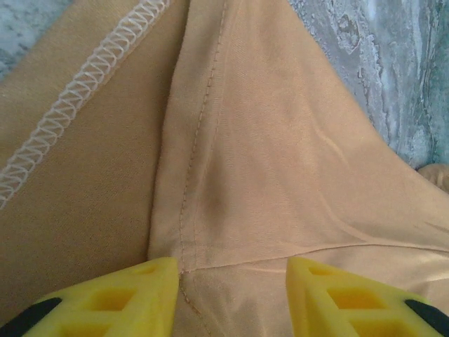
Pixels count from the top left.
up or down in the picture so the gripper points at the cloth at pixel column 223, row 154
Answer in JSON.
Answer:
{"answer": "up"}
gripper pushed 0.4 inches where it points... still short of the cloth at pixel column 223, row 154? Answer in JSON.
Answer:
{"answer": true}
